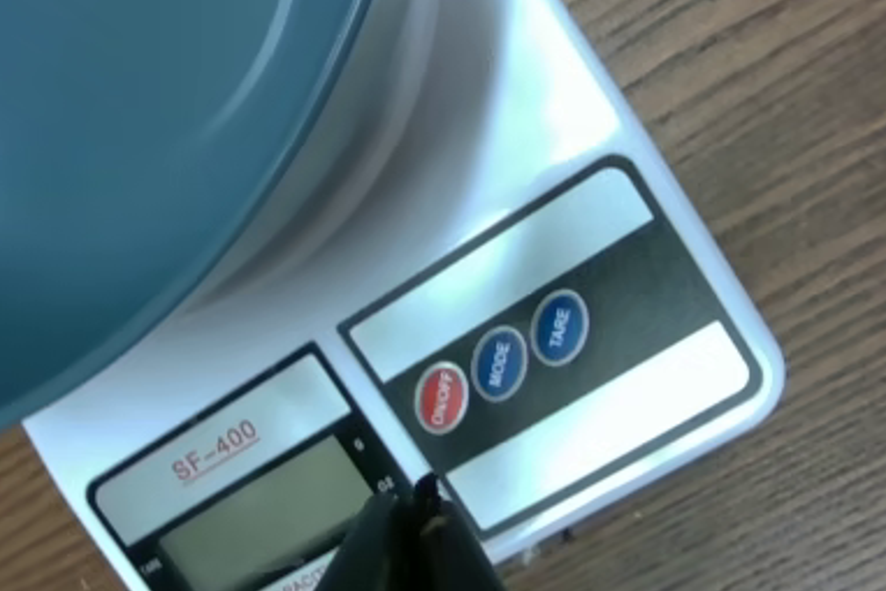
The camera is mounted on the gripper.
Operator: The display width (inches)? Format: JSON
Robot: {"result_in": 0.9}
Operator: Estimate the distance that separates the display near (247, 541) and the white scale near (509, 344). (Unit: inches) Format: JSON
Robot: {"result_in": 3.0}
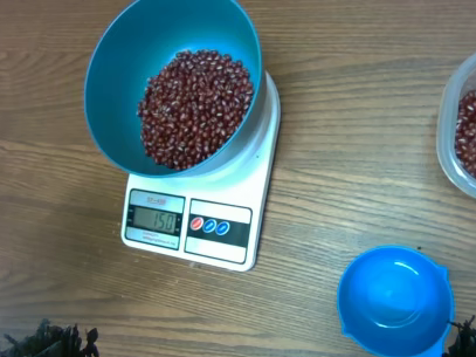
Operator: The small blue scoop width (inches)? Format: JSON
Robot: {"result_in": 3.4}
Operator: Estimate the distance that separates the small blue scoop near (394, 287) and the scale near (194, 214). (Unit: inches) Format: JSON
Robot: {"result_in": 7.9}
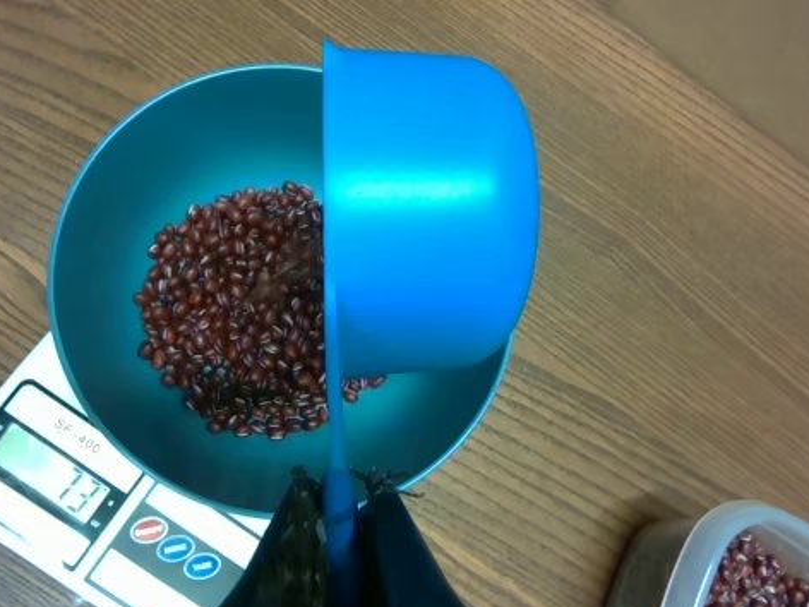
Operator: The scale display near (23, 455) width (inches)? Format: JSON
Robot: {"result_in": 0.7}
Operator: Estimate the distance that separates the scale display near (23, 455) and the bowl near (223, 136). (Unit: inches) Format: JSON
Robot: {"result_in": 6.5}
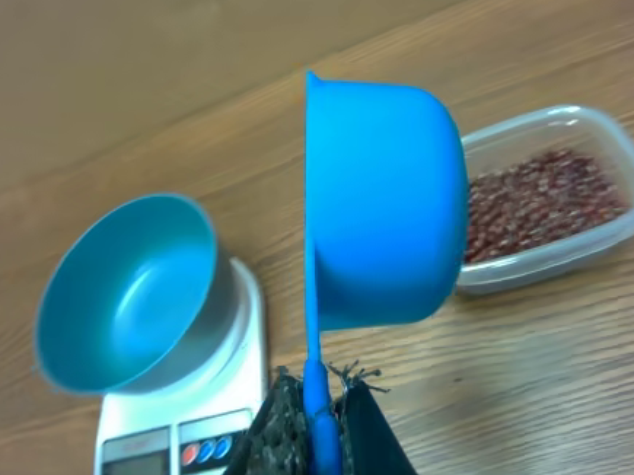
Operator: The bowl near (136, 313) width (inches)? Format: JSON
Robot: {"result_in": 6.6}
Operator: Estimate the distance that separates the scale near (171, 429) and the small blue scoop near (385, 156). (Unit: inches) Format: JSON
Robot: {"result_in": 13.8}
